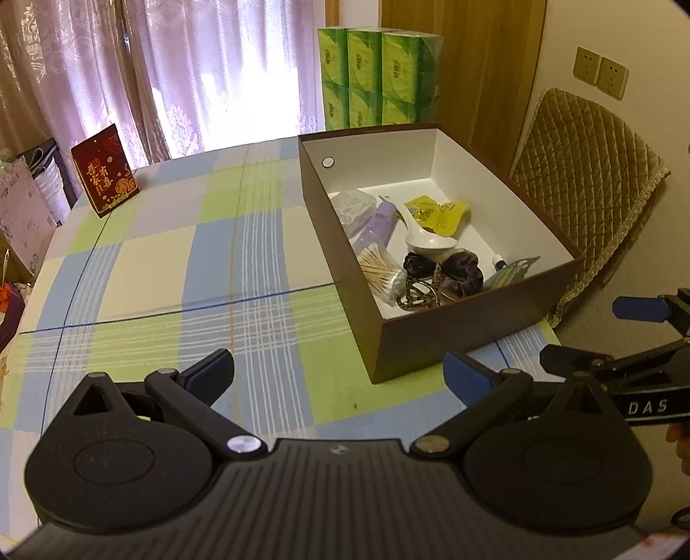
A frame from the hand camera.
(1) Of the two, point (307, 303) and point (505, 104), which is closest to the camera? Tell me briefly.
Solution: Point (307, 303) is closer.
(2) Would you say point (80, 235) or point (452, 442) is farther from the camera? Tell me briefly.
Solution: Point (80, 235) is deeper.
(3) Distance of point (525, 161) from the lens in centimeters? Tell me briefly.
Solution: Roughly 76.2 centimetres from the viewpoint.
